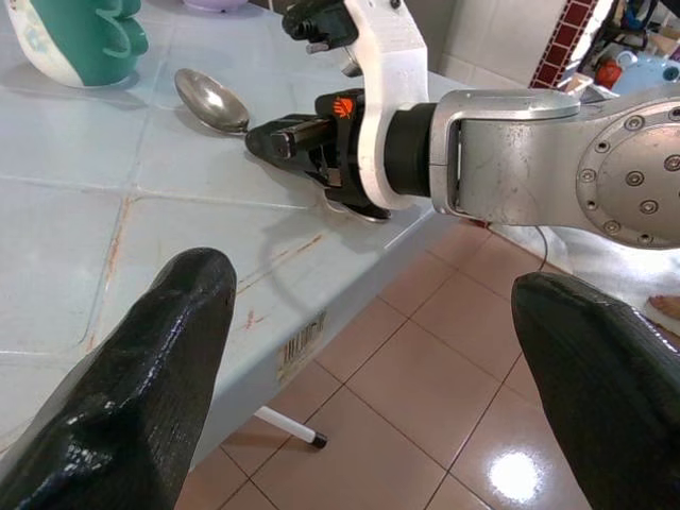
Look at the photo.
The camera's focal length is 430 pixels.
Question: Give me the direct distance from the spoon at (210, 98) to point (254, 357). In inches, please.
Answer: The distance is about 8.4 in.

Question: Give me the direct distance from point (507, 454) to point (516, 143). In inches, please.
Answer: The distance is about 35.7 in.

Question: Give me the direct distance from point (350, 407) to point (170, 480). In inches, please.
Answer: The distance is about 36.0 in.

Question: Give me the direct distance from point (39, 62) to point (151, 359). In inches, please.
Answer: The distance is about 13.4 in.

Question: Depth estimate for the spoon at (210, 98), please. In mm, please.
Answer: It's about 310 mm away.

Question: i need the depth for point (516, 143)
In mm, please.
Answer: 177 mm from the camera.

